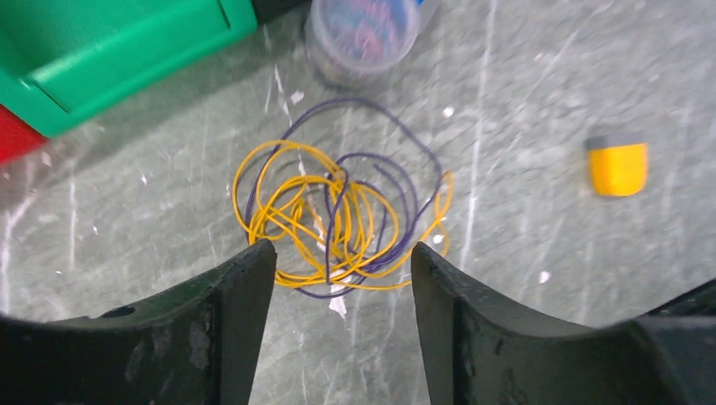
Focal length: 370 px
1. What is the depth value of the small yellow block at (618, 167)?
about 29.6 centimeters
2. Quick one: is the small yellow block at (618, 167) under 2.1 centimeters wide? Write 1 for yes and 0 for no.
0
